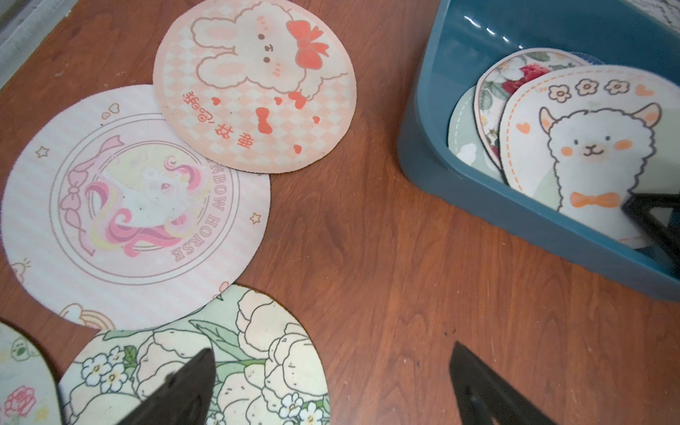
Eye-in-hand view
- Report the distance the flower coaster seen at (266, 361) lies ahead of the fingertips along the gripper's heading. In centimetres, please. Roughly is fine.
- 5 cm forward.
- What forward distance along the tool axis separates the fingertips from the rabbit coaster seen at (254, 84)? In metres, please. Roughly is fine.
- That'd be 0.18 m.
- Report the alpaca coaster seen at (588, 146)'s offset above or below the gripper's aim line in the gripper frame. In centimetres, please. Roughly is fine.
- Shift 4 cm up.
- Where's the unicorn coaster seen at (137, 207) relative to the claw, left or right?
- Left for the unicorn coaster seen at (137, 207).
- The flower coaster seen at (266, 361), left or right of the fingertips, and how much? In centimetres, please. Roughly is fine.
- Probably 5 cm to the left.
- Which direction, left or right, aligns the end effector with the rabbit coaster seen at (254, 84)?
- Left, judging by the image.
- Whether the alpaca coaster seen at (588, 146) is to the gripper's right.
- Yep.
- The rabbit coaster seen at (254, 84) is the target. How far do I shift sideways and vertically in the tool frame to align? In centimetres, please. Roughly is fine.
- Move the gripper 7 cm to the left and 9 cm up.
